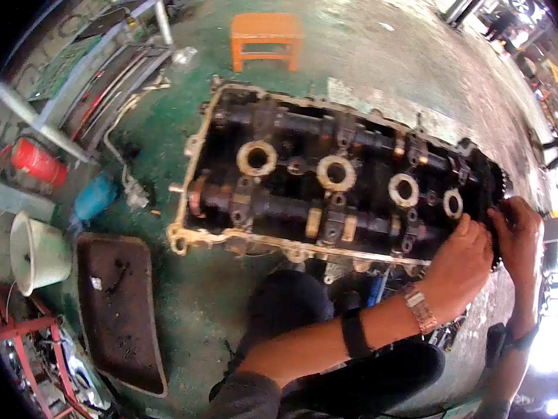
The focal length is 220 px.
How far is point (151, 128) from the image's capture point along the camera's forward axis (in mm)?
756

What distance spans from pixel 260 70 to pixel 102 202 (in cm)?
87.9

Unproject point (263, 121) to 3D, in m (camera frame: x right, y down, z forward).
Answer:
(-0.018, -0.093, 0.214)

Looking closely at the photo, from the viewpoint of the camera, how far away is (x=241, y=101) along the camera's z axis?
234 millimetres

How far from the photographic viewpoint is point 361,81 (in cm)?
88.8

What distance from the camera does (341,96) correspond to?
33.56 inches

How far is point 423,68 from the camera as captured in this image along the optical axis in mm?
973

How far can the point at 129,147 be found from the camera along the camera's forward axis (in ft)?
2.315

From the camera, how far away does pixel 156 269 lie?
0.679 meters

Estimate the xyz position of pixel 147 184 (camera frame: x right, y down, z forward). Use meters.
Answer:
(-0.511, -0.096, 0.714)

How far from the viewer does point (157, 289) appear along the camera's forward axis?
67.3 cm

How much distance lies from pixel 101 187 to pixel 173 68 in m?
0.629

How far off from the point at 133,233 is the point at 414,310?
0.843 metres

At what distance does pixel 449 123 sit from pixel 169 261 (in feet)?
5.063

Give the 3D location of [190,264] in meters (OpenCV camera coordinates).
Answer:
(-0.305, 0.186, 0.675)

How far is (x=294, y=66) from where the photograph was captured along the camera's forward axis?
938 millimetres
